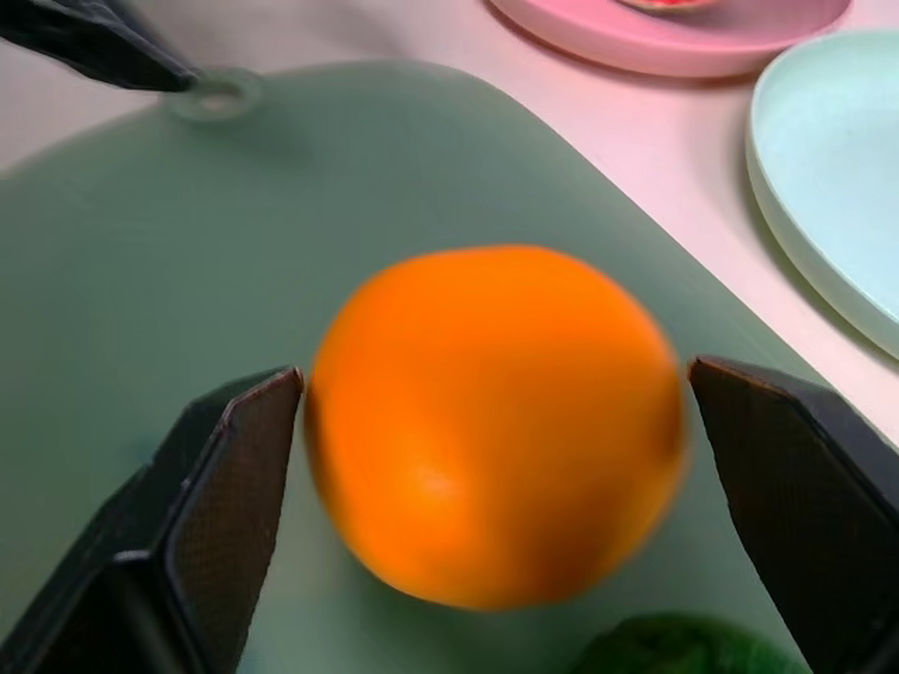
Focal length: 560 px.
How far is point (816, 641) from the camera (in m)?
0.07
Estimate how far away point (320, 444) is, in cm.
8.9
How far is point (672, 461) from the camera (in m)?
0.09
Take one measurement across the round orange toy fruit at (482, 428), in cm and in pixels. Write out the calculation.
Actual size: about 6.3 cm
Endpoints: (307, 443), (683, 412)
Size in the image = sqrt((683 - 307)^2 + (443 - 412)^2) = 377 px
